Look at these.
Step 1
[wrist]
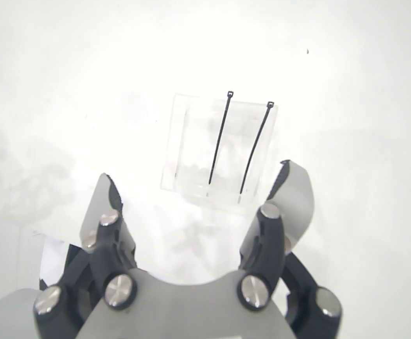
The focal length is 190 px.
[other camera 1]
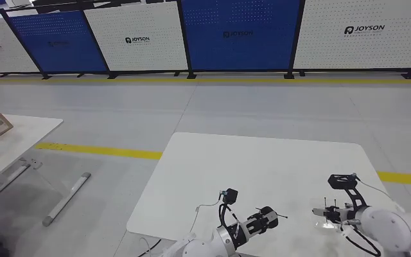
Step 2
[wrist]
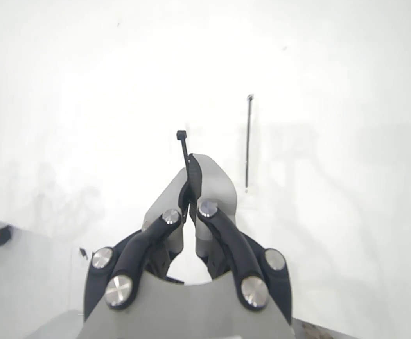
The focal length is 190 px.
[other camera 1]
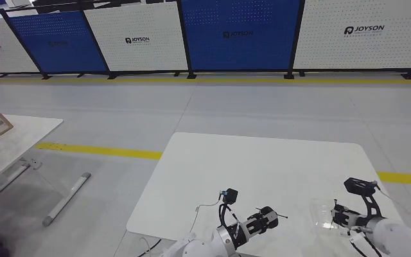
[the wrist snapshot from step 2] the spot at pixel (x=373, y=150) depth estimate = 174 millimeters.
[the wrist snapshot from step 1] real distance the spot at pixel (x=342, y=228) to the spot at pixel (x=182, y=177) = 175 millimeters.
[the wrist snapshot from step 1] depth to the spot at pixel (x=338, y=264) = 196 millimeters.
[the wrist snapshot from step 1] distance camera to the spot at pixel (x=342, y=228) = 191 millimeters.
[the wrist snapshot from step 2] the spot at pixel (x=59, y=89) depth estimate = 295 millimeters.
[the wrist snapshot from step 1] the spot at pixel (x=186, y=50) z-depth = 194 millimeters.
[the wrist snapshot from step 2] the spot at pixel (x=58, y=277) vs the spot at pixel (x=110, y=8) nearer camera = The spot at pixel (x=110, y=8).
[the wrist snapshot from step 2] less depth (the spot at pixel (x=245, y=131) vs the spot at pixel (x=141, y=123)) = The spot at pixel (x=245, y=131).
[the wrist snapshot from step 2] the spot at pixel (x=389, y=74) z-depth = 171 millimeters.
